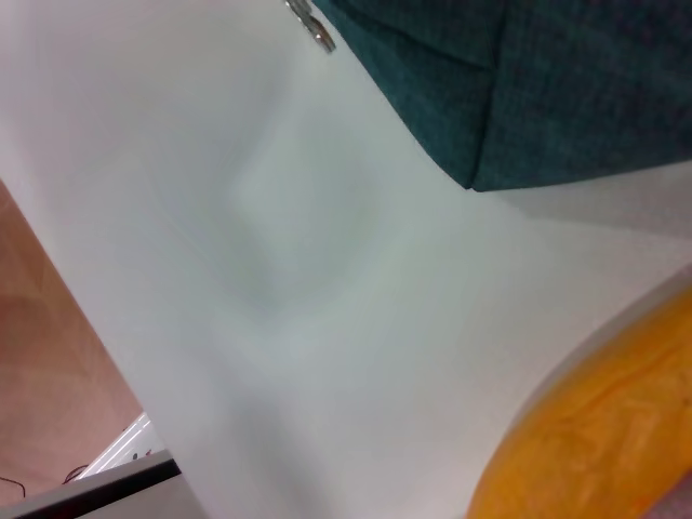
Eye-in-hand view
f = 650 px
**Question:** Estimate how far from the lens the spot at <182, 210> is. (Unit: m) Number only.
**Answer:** 0.243

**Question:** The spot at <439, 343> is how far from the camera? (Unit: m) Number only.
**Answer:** 0.211

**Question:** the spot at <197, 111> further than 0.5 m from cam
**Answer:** No.

